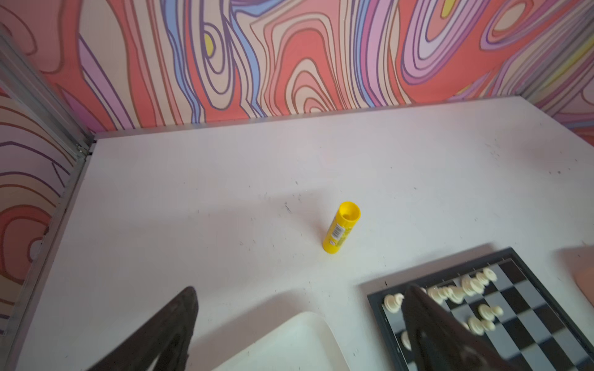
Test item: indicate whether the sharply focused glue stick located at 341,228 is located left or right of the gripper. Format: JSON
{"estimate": "right"}
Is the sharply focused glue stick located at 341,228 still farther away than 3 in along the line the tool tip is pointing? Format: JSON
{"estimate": true}
